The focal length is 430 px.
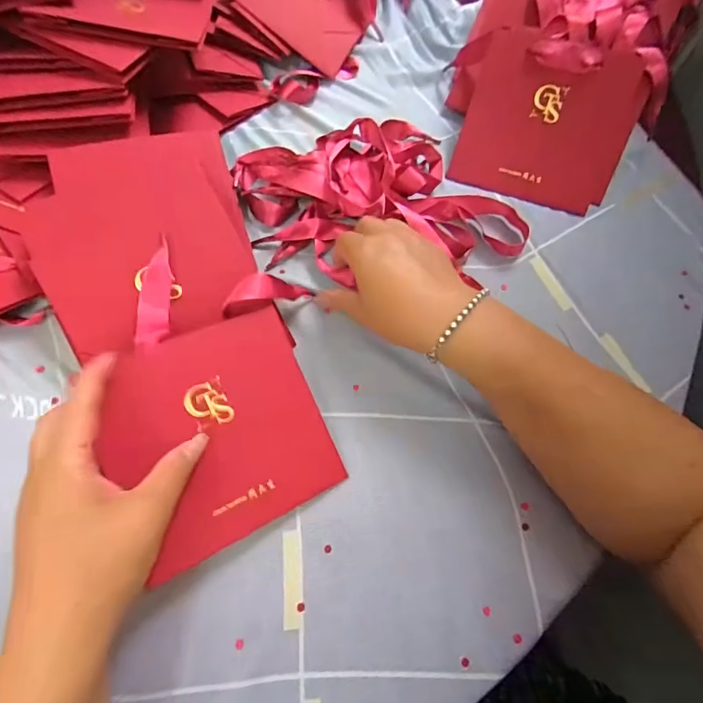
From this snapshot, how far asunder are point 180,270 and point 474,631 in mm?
324

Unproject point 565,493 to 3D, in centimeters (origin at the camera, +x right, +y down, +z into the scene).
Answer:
(14.2, 9.4, 28.8)

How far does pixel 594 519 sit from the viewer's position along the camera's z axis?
0.28 metres

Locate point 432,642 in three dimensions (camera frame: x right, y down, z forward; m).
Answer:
(0.051, 0.185, 0.276)

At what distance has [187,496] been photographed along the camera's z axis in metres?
0.28

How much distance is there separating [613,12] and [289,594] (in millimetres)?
551

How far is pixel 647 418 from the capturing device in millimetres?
268

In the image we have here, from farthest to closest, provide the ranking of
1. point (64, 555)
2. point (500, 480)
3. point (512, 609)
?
1. point (500, 480)
2. point (512, 609)
3. point (64, 555)

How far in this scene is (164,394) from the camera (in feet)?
0.92

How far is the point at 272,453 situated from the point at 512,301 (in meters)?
0.24

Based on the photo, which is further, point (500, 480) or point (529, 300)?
point (529, 300)

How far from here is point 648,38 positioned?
0.43 m

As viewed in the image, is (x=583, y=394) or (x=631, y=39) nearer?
(x=583, y=394)

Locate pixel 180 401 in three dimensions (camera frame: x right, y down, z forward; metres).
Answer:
(-0.113, 0.033, 0.285)

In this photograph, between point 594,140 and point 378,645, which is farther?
point 594,140

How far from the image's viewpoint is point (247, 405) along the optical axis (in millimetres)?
302

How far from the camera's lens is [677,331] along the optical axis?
0.38 meters

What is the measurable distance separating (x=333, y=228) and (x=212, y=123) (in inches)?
6.97

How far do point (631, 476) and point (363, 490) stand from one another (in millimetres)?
168

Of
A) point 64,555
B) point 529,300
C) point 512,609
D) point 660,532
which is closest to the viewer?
point 64,555

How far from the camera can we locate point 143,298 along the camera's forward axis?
1.012ft

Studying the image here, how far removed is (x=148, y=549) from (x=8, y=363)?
0.22 m

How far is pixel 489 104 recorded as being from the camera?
16.48 inches
